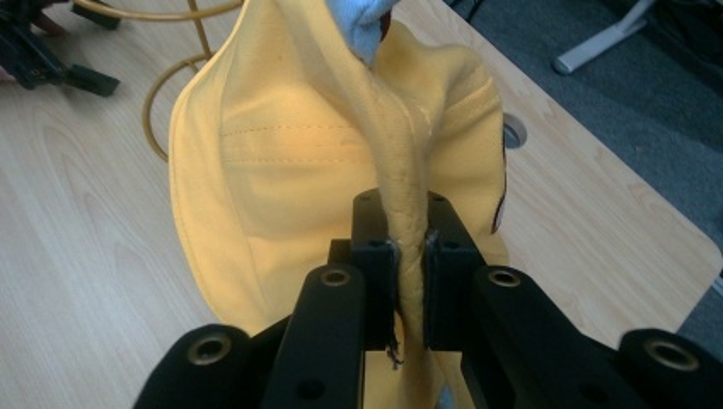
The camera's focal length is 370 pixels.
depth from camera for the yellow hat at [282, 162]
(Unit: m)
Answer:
Around 0.152 m.
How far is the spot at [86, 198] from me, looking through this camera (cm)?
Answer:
Around 33.4 cm.
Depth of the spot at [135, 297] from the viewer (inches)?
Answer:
Around 12.0 in.
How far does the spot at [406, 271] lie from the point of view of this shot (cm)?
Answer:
Around 8.7 cm.
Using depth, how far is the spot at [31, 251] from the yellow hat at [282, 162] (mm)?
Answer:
Around 298 mm.
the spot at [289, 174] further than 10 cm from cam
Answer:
Yes.
